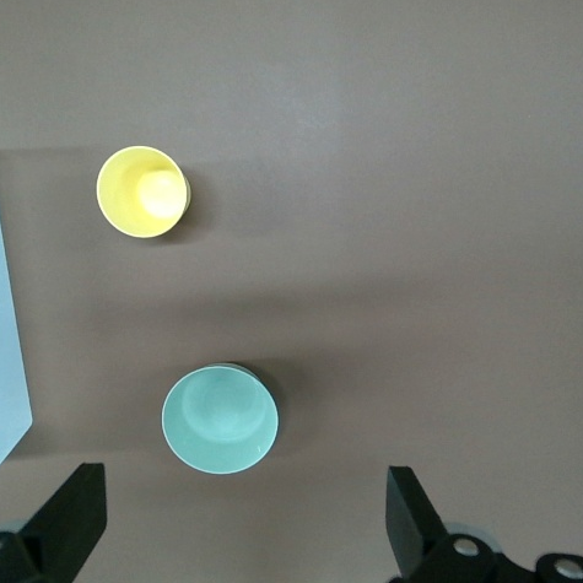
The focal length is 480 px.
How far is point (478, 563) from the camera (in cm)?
9.8
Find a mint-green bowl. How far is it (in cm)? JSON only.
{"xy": [219, 410], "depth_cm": 54.0}
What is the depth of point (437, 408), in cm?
54.2
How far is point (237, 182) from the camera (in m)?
0.48
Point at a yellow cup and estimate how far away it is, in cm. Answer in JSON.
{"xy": [142, 184], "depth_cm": 47.6}
